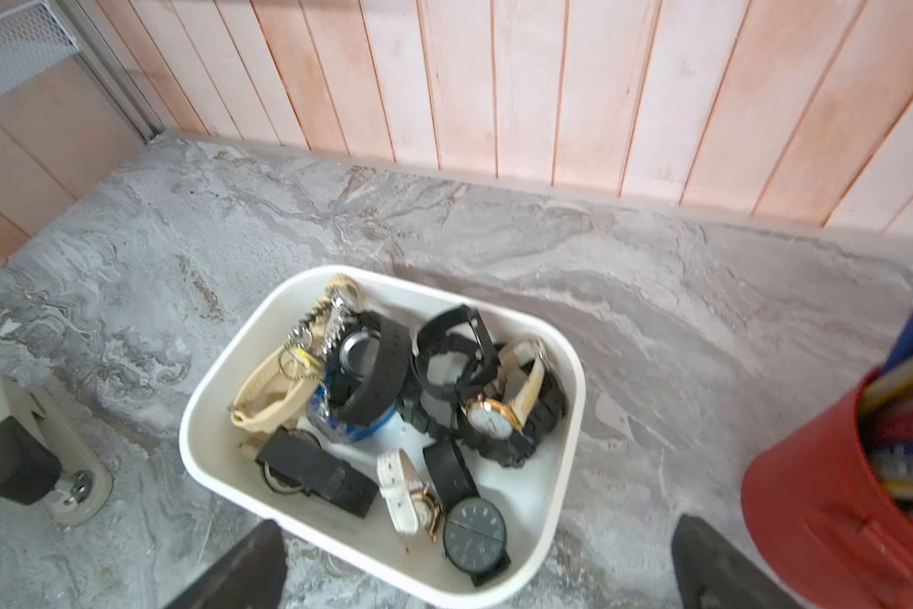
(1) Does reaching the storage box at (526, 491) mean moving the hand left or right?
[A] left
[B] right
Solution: B
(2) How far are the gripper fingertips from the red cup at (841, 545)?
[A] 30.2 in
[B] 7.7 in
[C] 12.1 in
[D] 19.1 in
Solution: B
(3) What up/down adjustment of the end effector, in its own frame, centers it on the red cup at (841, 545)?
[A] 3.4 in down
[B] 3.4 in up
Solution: A
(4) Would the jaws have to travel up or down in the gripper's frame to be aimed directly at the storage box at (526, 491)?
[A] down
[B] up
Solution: A
